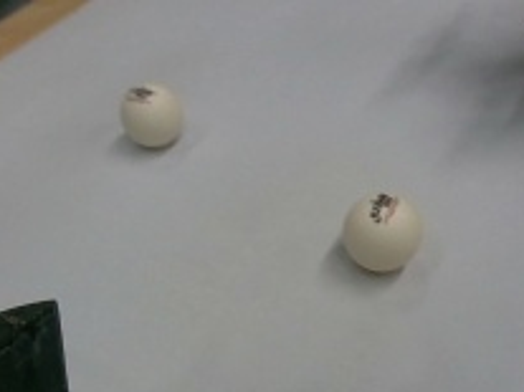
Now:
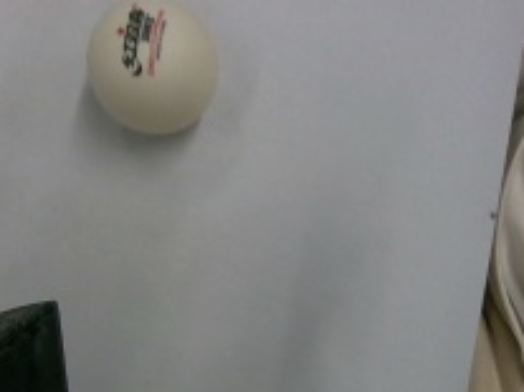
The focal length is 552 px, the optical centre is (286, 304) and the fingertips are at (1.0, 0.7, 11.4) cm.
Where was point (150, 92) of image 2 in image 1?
[381, 234]
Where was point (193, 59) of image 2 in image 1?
[410, 228]
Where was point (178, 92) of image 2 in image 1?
[396, 243]
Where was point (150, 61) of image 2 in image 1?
[387, 216]
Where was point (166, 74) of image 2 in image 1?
[393, 227]
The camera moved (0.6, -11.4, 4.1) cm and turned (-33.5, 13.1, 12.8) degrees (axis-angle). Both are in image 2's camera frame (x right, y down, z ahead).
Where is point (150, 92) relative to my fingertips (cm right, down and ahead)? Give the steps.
Match in image 1: (381, 234)
Lens distortion: small
Corrected for the turn = (381, 234) rotated by (33.5, -13.1, -12.8) degrees = (192, -178)
Shift in y = -178 - 92 = -270 px
Pixels from centre = -178 - 304 = -482 px
Depth = (focal length * move down - pixels from centre * move ahead) / shift = (552 * (-11.4) - (-482) * 4.1) / (-270) = (-6292.8 - (-1976.2)) / (-270) = -4316.6 / (-270) = 16.0 cm
Right of the camera = (x - centre x) * depth / focal length = (150 - 286) * 16.0 / 552 = -3.9 cm
Down from the camera = (y - centre y) * depth / focal length = (92 - 304) * 16.0 / 552 = -6.1 cm
Offset = (right, down, depth) - fingertips = (-3.9, -6.1, 16.0) - (1.0, 0.7, 11.4) = (-4.9, -6.8, 4.6) cm
Between the fingers? no
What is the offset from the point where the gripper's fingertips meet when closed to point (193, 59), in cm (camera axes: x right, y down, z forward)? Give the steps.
Match in image 1: (410, 228)
Lens distortion: small
Corrected for the turn = (410, 228) rotated by (33.5, -13.1, -12.8) degrees = (228, -194)
Shift in y = -194 - 59 = -253 px
Pixels from centre = -194 - 304 = -498 px
Depth = (focal length * move down - pixels from centre * move ahead) / shift = (552 * (-11.4) - (-498) * 4.1) / (-253) = (-6292.8 - (-2041.8)) / (-253) = -4251 / (-253) = 16.8 cm
Right of the camera = (x - centre x) * depth / focal length = (193 - 286) * 16.8 / 552 = -2.8 cm
Down from the camera = (y - centre y) * depth / focal length = (59 - 304) * 16.8 / 552 = -7.5 cm
Offset = (right, down, depth) - fingertips = (-2.8, -7.5, 16.8) - (1.0, 0.7, 11.4) = (-3.8, -8.2, 5.4) cm
Between the fingers? no
